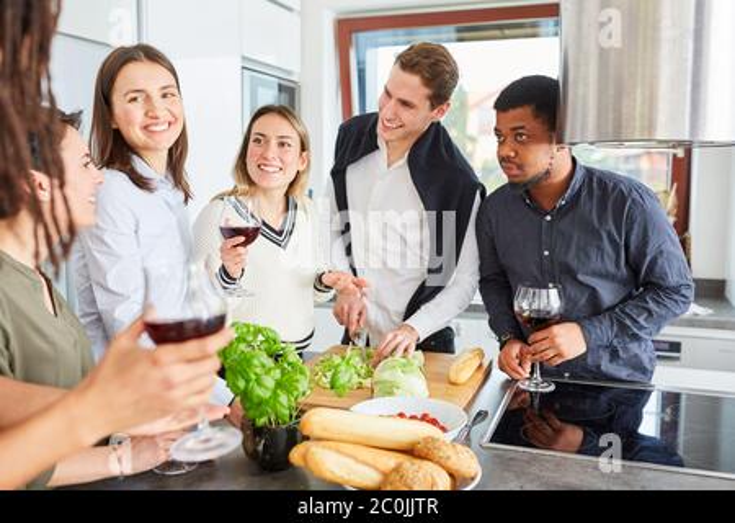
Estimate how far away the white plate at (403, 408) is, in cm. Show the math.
Endpoints: (355, 404), (459, 434)
True size ≈ 21.5 cm
Size in the image = √((459 - 355)² + (434 - 404)²) = 108 px
Focal length ≈ 660 px
Distance from the camera = focal length × true size / size in the image = 660 × 21.5 / 108 = 131.4 cm
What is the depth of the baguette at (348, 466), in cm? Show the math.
Endpoints: (304, 455), (381, 484)
True size ≈ 12.1 cm
Size in the image = √((381 - 304)² + (484 - 455)²) = 82 px
Distance from the camera = focal length × true size / size in the image = 660 × 12.1 / 82 = 97.4 cm
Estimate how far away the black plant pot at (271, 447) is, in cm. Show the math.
Endpoints: (242, 440), (301, 440)
True size ≈ 9.8 cm
Size in the image = 301 - 242 = 59 px
Distance from the camera = focal length × true size / size in the image = 660 × 9.8 / 59 = 109.6 cm
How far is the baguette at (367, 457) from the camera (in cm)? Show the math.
Endpoints: (311, 441), (408, 459)
True size ≈ 15.0 cm
Size in the image = √((408 - 311)² + (459 - 441)²) = 99 px
Distance from the camera = focal length × true size / size in the image = 660 × 15.0 / 99 = 100.0 cm
